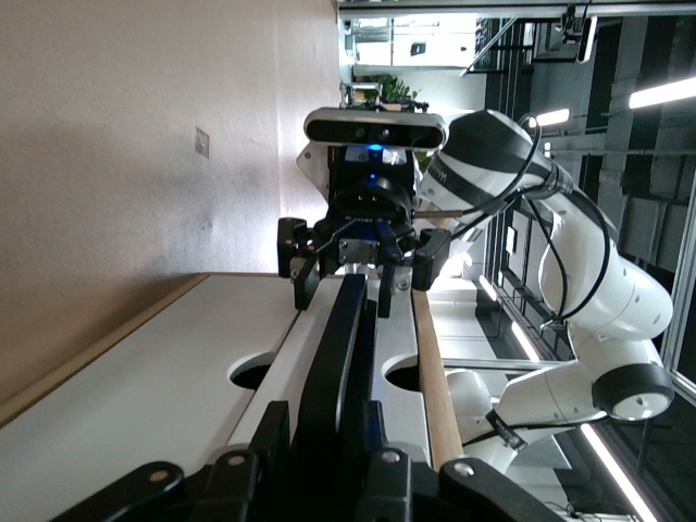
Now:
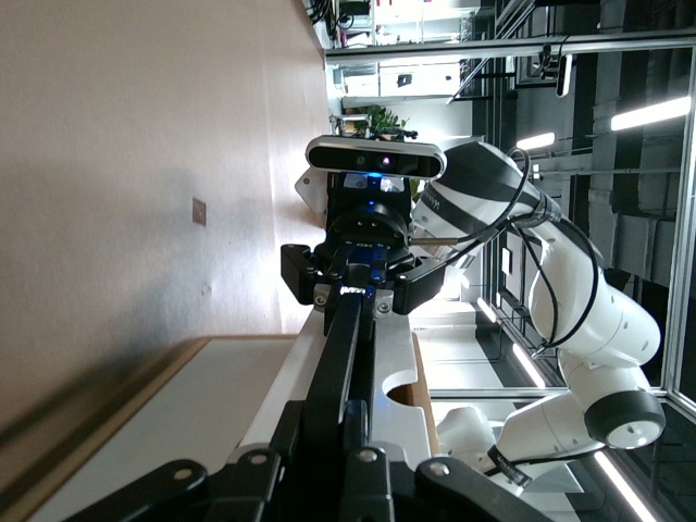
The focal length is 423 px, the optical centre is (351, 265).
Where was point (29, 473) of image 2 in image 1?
[18, 376]
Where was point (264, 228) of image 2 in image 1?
[269, 175]
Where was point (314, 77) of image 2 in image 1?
[326, 30]
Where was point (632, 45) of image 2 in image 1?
[661, 9]
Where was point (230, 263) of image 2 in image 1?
[232, 204]
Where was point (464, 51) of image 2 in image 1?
[483, 10]
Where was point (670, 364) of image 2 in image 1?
[670, 344]
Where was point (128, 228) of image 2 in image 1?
[126, 143]
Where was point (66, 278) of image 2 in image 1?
[57, 181]
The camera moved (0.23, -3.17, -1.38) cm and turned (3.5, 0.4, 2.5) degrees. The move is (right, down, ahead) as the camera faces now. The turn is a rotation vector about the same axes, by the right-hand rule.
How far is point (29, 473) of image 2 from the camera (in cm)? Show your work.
In image 1: (18, 376)
Lens distortion: small
Corrected for the turn = (18, 376) rotated by (-3.5, -0.4, -2.5) degrees = (13, 420)
Disparity in y = 420 - 473 = -53 px
Pixels from centre = 420 - 265 = 155 px
Depth = (focal length × move down - pixels from centre × move ahead) / disparity = (423 × (-3.17) - 155 × (-1.38)) / (-53) = (-1340.91 - (-213.9)) / (-53) = -1127.01 / (-53) = 21.3 cm
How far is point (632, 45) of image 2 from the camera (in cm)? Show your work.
In image 1: (661, 9)
Lens distortion: small
Corrected for the turn = (661, 9) rotated by (-3.5, -0.4, -2.5) degrees = (635, 32)
Disparity in y = 32 - 45 = -13 px
Pixels from centre = 32 - 265 = -233 px
Depth = (focal length × move down - pixels from centre × move ahead) / disparity = (423 × (-3.17) - (-233) × (-1.38)) / (-13) = (-1340.91 - 321.54) / (-13) = -1662.45 / (-13) = 127.9 cm
